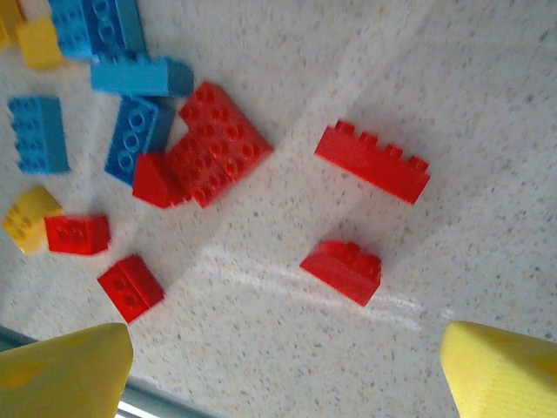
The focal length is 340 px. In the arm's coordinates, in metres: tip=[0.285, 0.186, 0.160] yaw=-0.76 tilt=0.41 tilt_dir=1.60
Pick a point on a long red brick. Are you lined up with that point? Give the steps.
Long red brick: pixel (372, 161)
Where the gripper would land: (347, 225)
Error right in the picture ≈ 0.017 m
Error up in the picture ≈ 0.045 m
Picture right, in the arm's axes = (cos(yaw), sin(yaw)) = (cos(-0.76), sin(-0.76)) = (0.725, -0.689)
Picture up, in the arm's axes = (-sin(yaw), cos(yaw)) = (0.689, 0.725)
Move = error right * picture right + error up * picture up = 0.017 * (0.725, -0.689) + 0.045 * (0.689, 0.725) = (0.043, 0.021) m
Target = tip + move = (0.285, 0.186) + (0.043, 0.021) = (0.328, 0.207) m
Distance to move = sqrt(0.043^2 + 0.021^2) = 0.048 m
Lined up (within 0.02 m)? 0.048 >= 0.02, so no
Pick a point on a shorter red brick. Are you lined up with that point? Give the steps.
Shorter red brick: pixel (342, 270)
Where the gripper would land: (347, 225)
Error right in the picture ≈ 0.000 m
Error up in the picture ≈ -0.022 m
Picture right, in the arm's axes = (cos(yaw), sin(yaw)) = (cos(-0.76), sin(-0.76)) = (0.725, -0.689)
Picture up, in the arm's axes = (-sin(yaw), cos(yaw)) = (0.689, 0.725)
Move = error right * picture right + error up * picture up = 0.000 * (0.725, -0.689) + (-0.022) * (0.689, 0.725) = (-0.015, -0.016) m
Target = tip + move = (0.285, 0.186) + (-0.015, -0.016) = (0.270, 0.170) m
Distance to move = sqrt((-0.015)^2 + (-0.016)^2) = 0.022 m
Lined up (within 0.02 m)? 0.022 >= 0.02, so no
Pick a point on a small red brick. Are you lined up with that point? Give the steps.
Small red brick: pixel (130, 286)
Where the gripper would land: (347, 225)
Error right in the picture ≈ -0.171 m
Error up in the picture ≈ -0.055 m
Picture right, in the arm's axes = (cos(yaw), sin(yaw)) = (cos(-0.76), sin(-0.76)) = (0.725, -0.689)
Picture up, in the arm's axes = (-sin(yaw), cos(yaw)) = (0.689, 0.725)
Move = error right * picture right + error up * picture up = -0.171 * (0.725, -0.689) + (-0.055) * (0.689, 0.725) = (-0.162, 0.078) m
Target = tip + move = (0.285, 0.186) + (-0.162, 0.078) = (0.123, 0.264) m
Distance to move = sqrt((-0.162)^2 + 0.078^2) = 0.180 m
Lined up (within 0.02 m)? 0.180 >= 0.02, so no
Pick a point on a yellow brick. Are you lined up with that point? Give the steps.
Yellow brick: pixel (30, 216)
Where the gripper would land: (347, 225)
Error right in the picture ≈ -0.275 m
Error up in the picture ≈ -0.001 m
Picture right, in the arm's axes = (cos(yaw), sin(yaw)) = (cos(-0.76), sin(-0.76)) = (0.725, -0.689)
Picture up, in the arm's axes = (-sin(yaw), cos(yaw)) = (0.689, 0.725)
Move = error right * picture right + error up * picture up = -0.275 * (0.725, -0.689) + (-0.001) * (0.689, 0.725) = (-0.200, 0.189) m
Target = tip + move = (0.285, 0.186) + (-0.200, 0.189) = (0.085, 0.375) m
Distance to move = sqrt((-0.200)^2 + 0.189^2) = 0.275 m
Lined up (within 0.02 m)? 0.275 >= 0.02, so no
